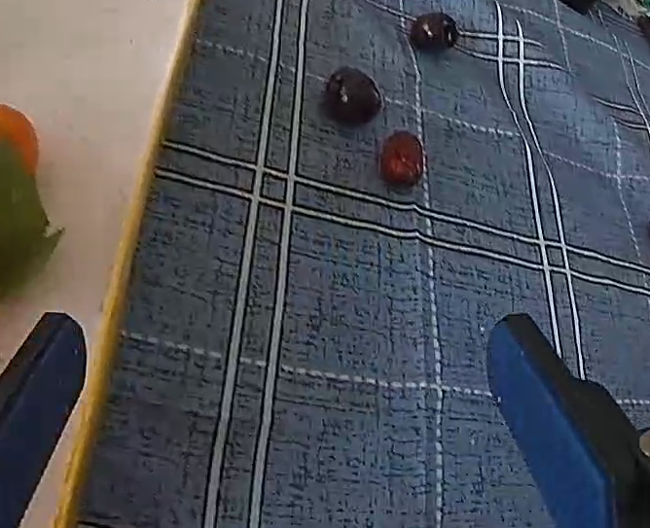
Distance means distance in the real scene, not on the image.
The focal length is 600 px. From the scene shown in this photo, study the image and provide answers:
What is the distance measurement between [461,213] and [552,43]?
0.212 m

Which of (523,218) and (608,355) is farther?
(523,218)

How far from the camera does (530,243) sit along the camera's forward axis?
29.7 cm

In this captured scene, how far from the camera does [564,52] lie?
41.0cm

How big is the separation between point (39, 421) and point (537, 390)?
82mm

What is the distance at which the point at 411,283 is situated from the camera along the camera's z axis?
0.255 meters

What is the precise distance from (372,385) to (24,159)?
14.9 cm

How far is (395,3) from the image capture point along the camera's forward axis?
1.165ft

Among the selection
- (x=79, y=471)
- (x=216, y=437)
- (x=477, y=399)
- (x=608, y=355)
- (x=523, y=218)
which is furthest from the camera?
(x=523, y=218)

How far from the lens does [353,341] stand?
230 millimetres

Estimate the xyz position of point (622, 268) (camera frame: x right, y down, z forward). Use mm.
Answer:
(172, 9, 318)

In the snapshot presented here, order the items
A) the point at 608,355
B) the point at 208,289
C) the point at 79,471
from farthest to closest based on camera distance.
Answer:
the point at 608,355 > the point at 208,289 > the point at 79,471

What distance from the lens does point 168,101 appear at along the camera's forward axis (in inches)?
7.70

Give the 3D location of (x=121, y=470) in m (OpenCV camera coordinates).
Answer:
(-0.062, 0.067, 0.174)

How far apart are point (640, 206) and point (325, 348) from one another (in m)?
0.250

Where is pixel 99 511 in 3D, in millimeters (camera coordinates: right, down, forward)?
(-67, 79, 165)

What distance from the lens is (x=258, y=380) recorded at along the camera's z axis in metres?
0.207

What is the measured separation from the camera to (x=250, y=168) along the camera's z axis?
25.0 centimetres

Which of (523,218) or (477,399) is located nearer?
(477,399)

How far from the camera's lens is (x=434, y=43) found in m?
0.329

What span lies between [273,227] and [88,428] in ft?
0.404
